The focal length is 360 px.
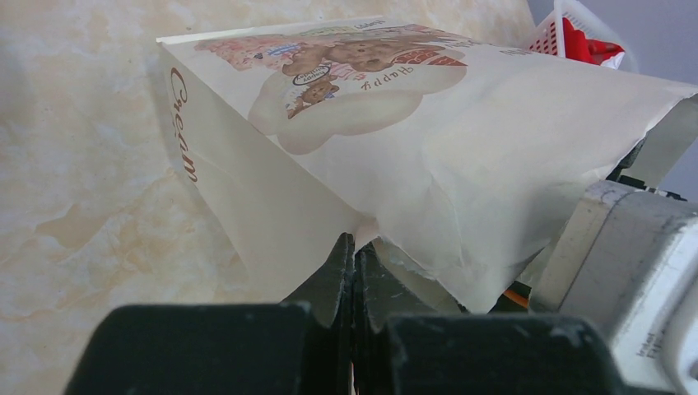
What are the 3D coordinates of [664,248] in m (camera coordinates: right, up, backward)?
(0.060, -0.010, -0.068)

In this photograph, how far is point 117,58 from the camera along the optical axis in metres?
0.297

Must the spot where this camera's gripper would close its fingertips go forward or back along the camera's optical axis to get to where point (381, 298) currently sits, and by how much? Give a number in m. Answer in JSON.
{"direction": "back", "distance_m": 0.067}

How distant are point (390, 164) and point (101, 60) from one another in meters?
0.289

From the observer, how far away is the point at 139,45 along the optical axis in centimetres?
30.7

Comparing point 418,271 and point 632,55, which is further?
point 632,55

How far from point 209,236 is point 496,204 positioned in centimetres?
26.4

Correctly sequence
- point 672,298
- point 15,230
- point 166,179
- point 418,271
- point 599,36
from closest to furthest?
point 672,298 < point 418,271 < point 15,230 < point 166,179 < point 599,36

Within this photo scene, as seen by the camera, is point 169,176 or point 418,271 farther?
point 169,176

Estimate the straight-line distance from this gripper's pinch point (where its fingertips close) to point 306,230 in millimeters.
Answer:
33

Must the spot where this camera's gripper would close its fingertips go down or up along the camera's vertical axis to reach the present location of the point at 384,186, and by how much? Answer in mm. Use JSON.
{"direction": "up", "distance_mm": 23}

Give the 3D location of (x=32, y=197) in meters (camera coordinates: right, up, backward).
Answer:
(-0.231, 0.000, -0.252)

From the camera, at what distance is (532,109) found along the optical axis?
13.9 cm

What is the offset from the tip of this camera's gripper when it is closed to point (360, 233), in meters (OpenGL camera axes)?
(0.002, 0.006, 0.015)

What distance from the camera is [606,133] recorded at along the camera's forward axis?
119mm

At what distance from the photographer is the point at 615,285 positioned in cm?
7.4

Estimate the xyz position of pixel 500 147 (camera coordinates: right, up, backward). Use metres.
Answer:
(0.052, 0.018, -0.127)

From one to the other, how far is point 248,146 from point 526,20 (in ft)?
2.254

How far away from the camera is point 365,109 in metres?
0.164

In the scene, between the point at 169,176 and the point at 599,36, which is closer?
the point at 169,176

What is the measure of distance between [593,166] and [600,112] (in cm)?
3.2

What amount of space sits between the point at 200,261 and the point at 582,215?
29.2 centimetres

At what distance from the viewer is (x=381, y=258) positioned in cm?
12.1

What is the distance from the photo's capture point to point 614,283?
74 mm

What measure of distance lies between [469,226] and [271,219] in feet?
0.416

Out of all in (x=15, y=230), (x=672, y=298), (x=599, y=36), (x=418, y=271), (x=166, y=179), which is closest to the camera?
(x=672, y=298)

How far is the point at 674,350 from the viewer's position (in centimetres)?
6.9
